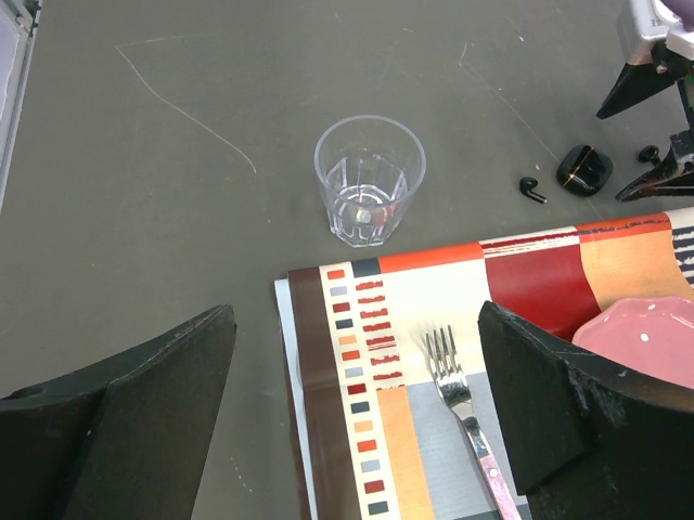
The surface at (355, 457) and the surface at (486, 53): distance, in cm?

45 centimeters

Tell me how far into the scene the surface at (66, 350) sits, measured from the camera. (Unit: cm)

34 centimeters

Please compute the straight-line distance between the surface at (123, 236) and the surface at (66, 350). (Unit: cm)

11 centimeters

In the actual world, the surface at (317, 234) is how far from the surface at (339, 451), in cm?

18 centimeters

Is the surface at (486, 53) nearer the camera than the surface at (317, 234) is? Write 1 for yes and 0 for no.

0

